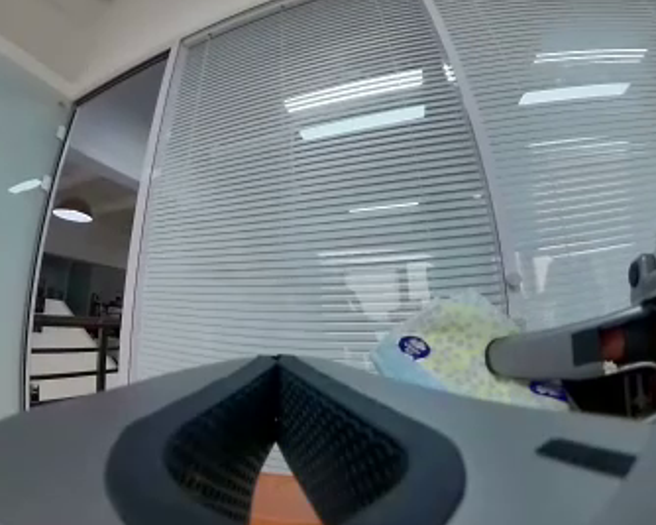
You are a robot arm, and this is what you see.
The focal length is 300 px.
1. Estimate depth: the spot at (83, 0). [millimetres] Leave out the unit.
1238
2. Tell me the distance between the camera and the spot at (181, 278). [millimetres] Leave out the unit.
864
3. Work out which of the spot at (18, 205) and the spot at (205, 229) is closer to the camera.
spot at (205, 229)
